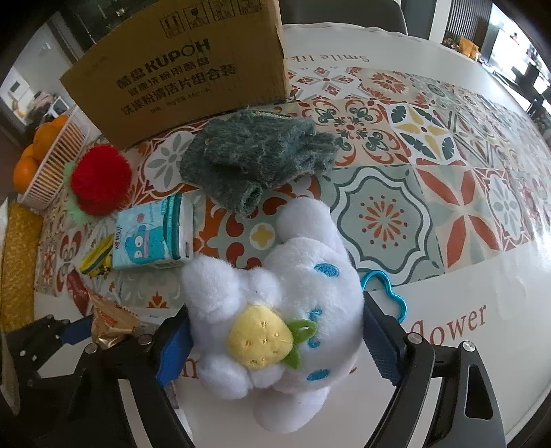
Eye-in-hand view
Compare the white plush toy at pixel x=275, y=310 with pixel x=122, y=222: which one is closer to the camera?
The white plush toy at pixel x=275, y=310
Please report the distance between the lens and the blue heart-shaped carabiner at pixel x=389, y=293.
About 12.9 centimetres
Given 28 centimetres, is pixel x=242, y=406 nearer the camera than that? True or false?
True
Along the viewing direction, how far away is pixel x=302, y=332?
About 8.0 centimetres
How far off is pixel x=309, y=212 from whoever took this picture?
About 12.6 centimetres
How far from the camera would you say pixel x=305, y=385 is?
About 8.6 centimetres
